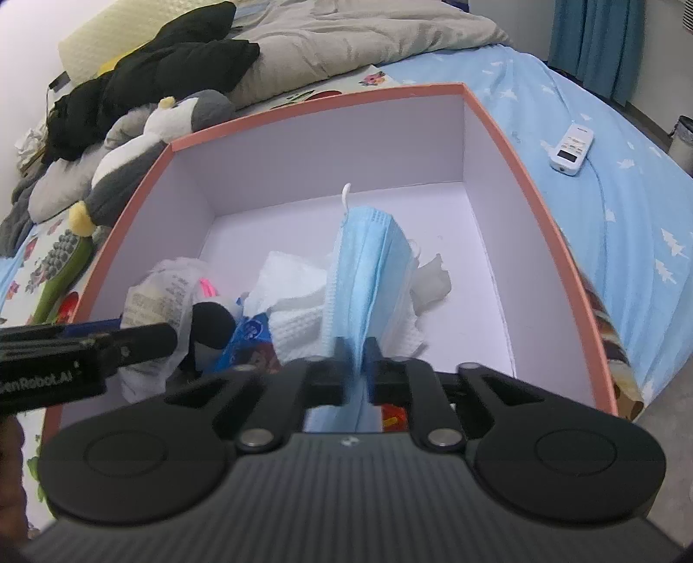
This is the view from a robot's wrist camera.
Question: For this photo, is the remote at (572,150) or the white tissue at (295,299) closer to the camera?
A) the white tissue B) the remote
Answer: A)

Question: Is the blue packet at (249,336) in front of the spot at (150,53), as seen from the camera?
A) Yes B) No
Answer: A)

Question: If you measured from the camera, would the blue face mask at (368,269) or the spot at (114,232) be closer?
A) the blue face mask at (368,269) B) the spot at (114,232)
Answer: A)

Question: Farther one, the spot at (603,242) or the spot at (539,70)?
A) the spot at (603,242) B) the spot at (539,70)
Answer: B)

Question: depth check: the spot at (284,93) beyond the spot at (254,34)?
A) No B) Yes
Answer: A)

